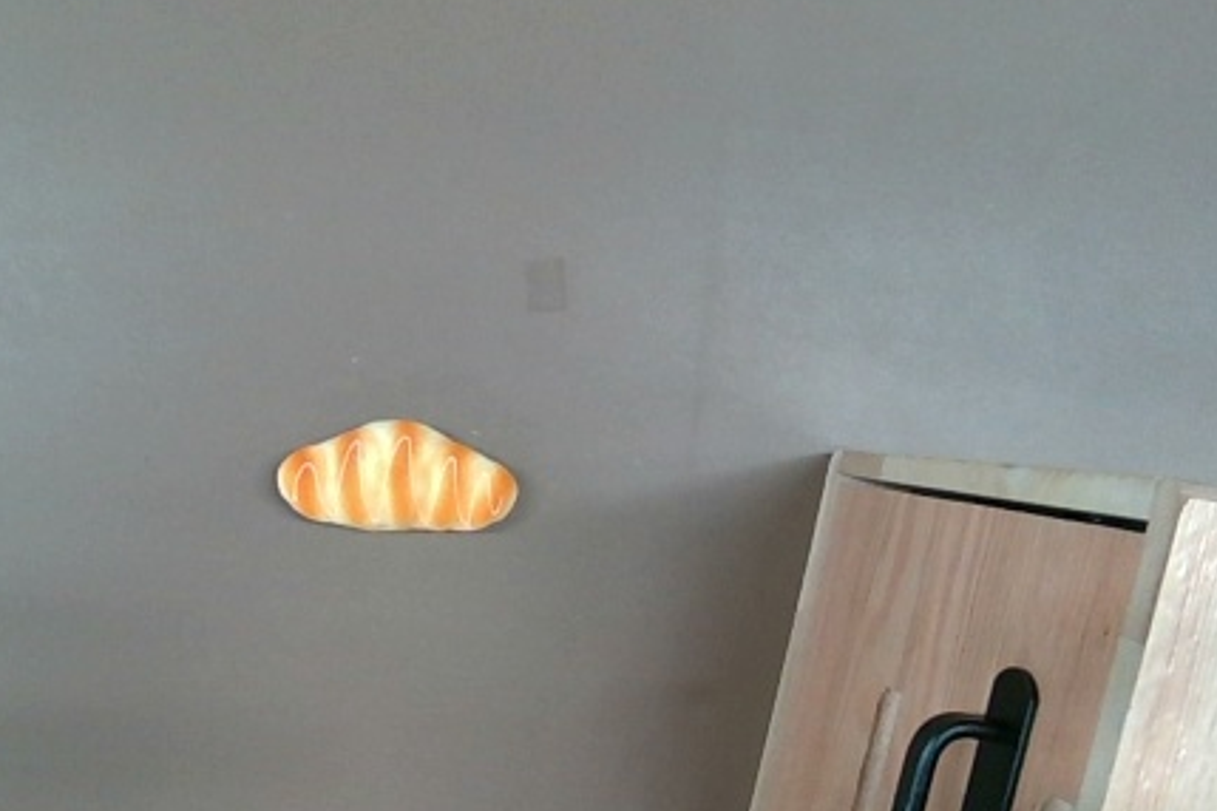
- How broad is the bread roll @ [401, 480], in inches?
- About 2.4 inches, judging by the image.
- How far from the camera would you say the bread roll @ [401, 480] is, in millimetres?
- That's 611 millimetres.
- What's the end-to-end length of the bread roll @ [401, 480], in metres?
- It measures roughly 0.134 metres.
